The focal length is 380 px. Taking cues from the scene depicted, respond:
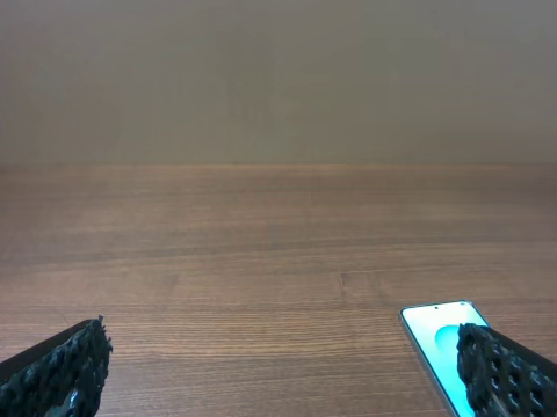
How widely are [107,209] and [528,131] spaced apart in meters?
0.661

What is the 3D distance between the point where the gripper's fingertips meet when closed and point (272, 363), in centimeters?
21.2

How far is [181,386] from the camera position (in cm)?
27.2

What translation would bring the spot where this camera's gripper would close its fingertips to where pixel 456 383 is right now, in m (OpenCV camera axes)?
(0.126, 0.093, 0.169)

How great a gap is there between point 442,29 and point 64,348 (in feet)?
1.977

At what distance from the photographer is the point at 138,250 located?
419 mm

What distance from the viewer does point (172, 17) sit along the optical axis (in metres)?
0.519

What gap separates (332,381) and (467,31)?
0.517 m

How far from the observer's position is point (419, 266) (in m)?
0.392

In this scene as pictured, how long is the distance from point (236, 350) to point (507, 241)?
0.341 m

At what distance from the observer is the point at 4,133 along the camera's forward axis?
595 millimetres

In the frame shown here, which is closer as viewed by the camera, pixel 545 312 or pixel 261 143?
pixel 545 312

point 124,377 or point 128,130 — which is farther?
point 128,130

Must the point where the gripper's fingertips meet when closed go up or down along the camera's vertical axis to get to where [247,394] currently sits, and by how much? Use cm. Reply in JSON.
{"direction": "down", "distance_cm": 9.8}

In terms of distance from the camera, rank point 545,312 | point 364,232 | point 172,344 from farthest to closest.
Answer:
point 364,232 > point 545,312 > point 172,344

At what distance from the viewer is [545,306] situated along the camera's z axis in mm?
340

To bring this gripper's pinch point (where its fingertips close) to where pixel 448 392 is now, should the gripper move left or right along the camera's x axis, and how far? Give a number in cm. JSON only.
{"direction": "right", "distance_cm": 11.8}

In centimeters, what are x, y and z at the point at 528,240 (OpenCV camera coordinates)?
(29.7, 3.8, 43.3)

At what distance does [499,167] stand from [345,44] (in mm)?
334

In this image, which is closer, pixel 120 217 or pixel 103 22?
pixel 120 217

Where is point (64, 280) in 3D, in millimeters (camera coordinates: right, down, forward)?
(-210, 71, 374)

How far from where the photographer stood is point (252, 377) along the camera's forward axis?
0.278 meters

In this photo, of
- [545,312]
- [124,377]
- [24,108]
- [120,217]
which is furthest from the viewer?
[24,108]

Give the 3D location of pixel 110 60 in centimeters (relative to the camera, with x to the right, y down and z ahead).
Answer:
(-24.0, -21.2, 54.5)

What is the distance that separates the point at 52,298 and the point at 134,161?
1.027 ft

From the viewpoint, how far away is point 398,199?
0.522 m

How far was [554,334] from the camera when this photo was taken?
1.021ft
